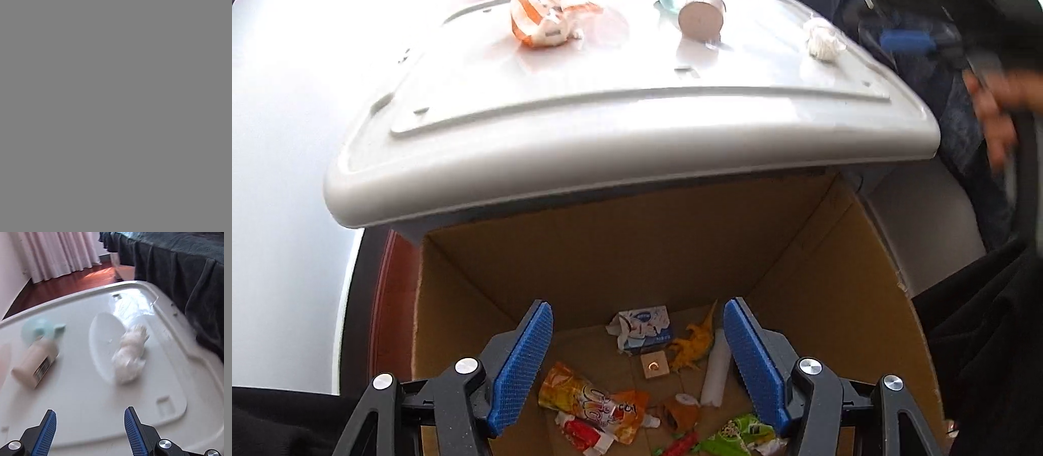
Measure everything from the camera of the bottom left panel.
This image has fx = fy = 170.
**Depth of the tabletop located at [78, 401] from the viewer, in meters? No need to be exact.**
Approximately 0.21 meters

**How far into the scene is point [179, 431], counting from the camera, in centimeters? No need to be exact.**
Approximately 16 centimeters

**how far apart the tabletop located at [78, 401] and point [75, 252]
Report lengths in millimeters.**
Approximately 1861 millimeters

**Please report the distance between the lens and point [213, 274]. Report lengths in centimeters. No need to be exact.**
Approximately 20 centimeters

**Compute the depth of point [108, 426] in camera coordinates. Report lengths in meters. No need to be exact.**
Approximately 0.18 meters

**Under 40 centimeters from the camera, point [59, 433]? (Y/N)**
Y

